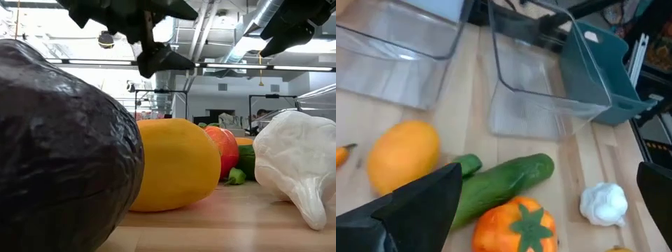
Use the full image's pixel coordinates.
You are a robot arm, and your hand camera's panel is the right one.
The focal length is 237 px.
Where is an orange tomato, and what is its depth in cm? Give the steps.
Position in the image: (511, 229)
Edges: (474, 229), (555, 229)
Apparent span = 555 - 474 = 81 px
Real span ≈ 7.5 cm
Distance = focal length * real span / apparent span = 237 * 7.5 / 81 = 21.9 cm
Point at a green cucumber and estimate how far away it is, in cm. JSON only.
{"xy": [501, 181], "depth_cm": 25.3}
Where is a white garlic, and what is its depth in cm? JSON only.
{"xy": [605, 204], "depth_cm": 27.6}
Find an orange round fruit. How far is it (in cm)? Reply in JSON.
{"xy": [402, 157], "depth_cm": 21.1}
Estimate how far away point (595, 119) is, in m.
0.427
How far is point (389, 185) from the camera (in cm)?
20.6
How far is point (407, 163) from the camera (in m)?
0.212
